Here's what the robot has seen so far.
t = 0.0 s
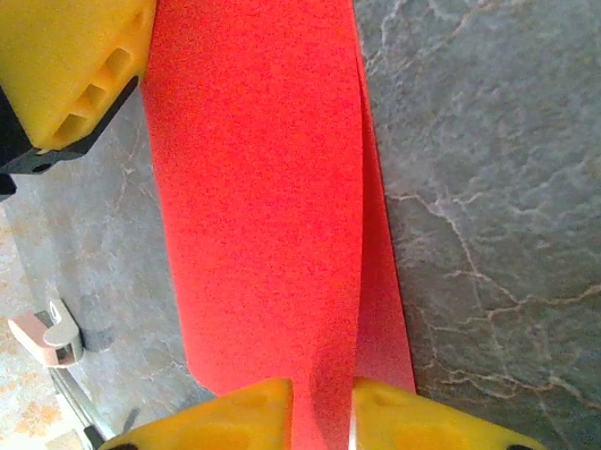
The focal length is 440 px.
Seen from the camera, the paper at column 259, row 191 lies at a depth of 112 mm.
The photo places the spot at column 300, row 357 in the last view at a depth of 116 mm.
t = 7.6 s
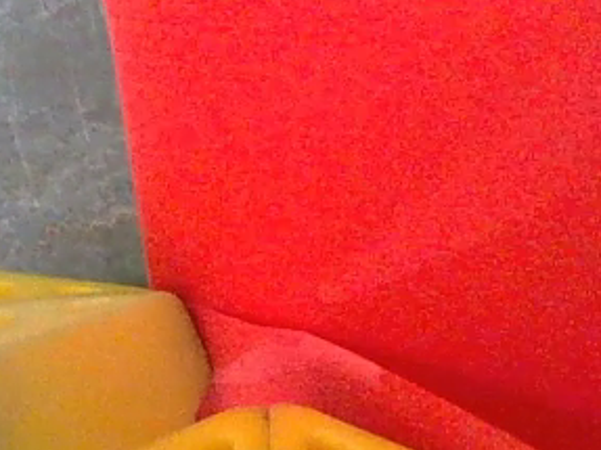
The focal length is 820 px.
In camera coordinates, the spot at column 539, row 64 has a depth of 71 mm.
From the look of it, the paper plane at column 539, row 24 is 70 mm from the camera.
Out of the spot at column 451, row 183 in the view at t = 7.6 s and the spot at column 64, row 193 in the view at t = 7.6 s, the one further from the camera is the spot at column 64, row 193 in the view at t = 7.6 s.
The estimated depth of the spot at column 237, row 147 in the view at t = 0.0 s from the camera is 115 mm.
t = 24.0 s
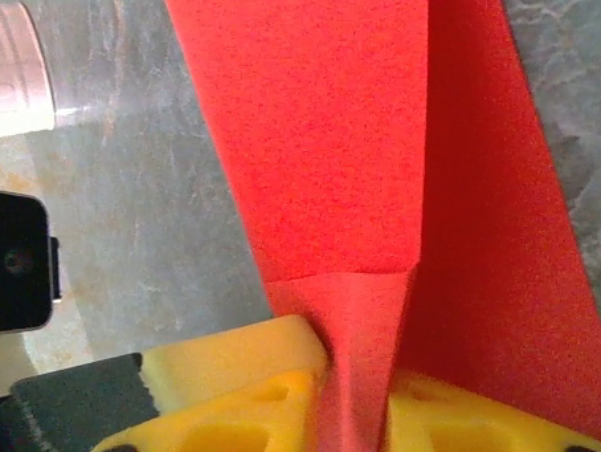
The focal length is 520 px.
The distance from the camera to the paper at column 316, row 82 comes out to 102 mm.
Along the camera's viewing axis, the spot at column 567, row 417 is 72 mm out.
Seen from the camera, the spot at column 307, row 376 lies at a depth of 87 mm.
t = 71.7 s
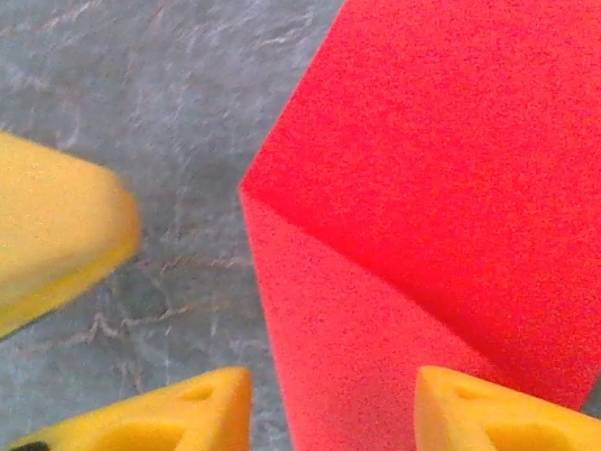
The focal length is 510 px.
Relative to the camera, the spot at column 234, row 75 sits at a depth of 156 mm.
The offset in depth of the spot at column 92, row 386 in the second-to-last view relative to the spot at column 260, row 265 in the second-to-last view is -27 mm.
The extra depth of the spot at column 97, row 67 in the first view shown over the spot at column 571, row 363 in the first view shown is 63 mm.
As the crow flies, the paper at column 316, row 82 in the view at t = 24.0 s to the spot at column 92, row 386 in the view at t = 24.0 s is 81 mm.
